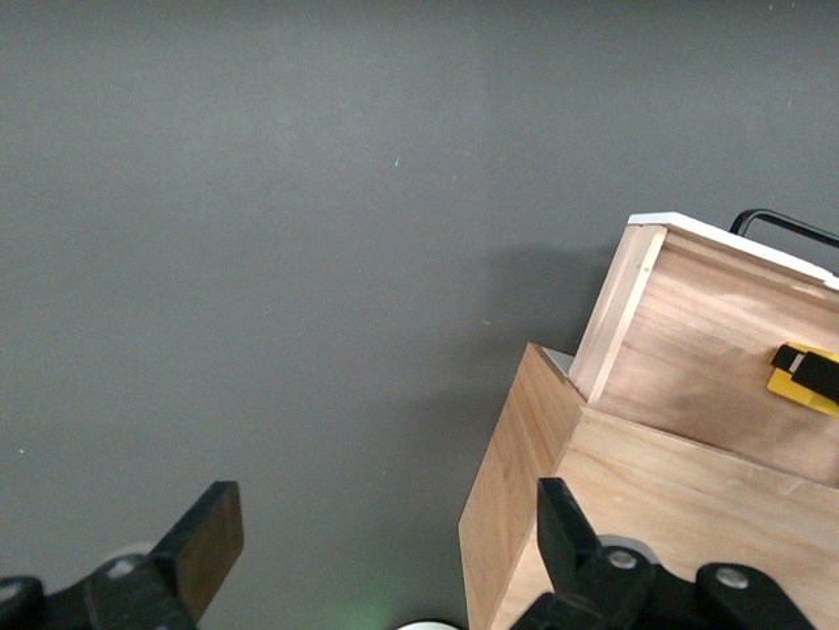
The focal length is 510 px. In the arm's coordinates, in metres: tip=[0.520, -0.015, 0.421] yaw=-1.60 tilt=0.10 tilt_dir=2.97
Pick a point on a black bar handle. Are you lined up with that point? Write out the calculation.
Black bar handle: pixel (774, 217)
Spot straight below the gripper: (419, 303)
Error right in the image ≈ 0.301 m
Error up in the image ≈ 0.090 m
Image right, in the arm's axes = (cos(yaw), sin(yaw)) = (cos(-1.60), sin(-1.60)) = (-0.029, -1.000)
Image up, in the arm's axes = (-sin(yaw), cos(yaw)) = (1.000, -0.029)
Move = error right × image right + error up × image up = 0.301 × (-0.029, -1.000) + 0.090 × (1.000, -0.029) = (0.081, -0.304) m
New position = tip + move = (0.520, -0.015) + (0.081, -0.304) = (0.601, -0.319) m
Length of the move = √(0.081² + (-0.304)²) = 0.315 m
Lined up (within 0.02 m)? 0.315 ≥ 0.02, so no
